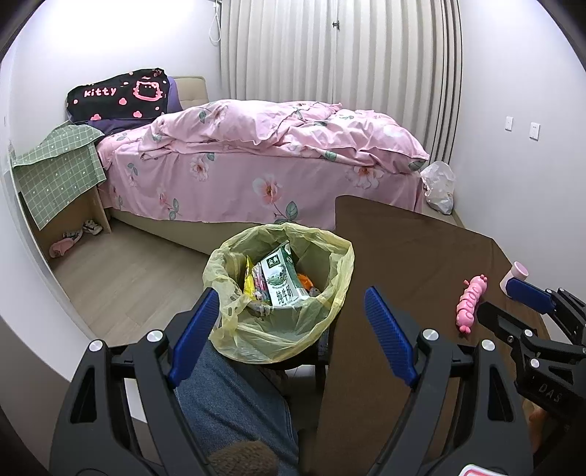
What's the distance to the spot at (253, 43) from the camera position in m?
Roughly 1.882 metres.

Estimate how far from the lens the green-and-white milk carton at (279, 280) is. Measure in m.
Roughly 0.412 metres.

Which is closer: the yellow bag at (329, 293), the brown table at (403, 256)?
The yellow bag.

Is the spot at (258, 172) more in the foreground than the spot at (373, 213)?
Nope.

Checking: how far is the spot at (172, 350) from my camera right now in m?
Roughly 0.066 metres.

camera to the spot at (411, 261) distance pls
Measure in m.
Roughly 0.372 metres.

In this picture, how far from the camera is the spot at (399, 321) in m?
Roughly 0.082 metres.

